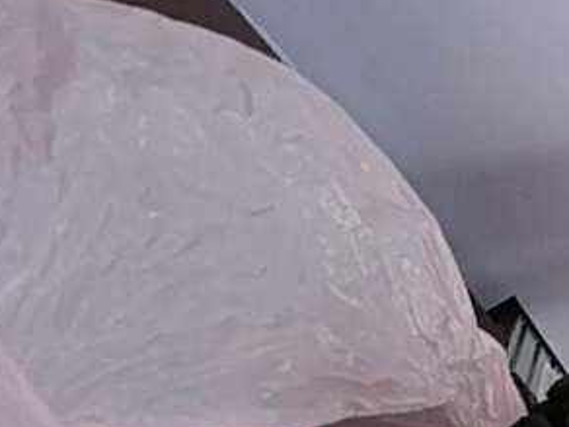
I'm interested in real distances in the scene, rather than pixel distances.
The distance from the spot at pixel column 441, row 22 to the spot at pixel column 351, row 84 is 13 centimetres.
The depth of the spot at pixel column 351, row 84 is 74 centimetres.
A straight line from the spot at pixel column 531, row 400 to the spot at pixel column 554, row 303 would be 13 centimetres long.
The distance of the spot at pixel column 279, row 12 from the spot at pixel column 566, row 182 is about 38 centimetres.
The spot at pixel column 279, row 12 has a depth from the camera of 75 centimetres.
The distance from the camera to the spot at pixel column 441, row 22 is 67 centimetres.
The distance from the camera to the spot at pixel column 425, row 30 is 68 centimetres.
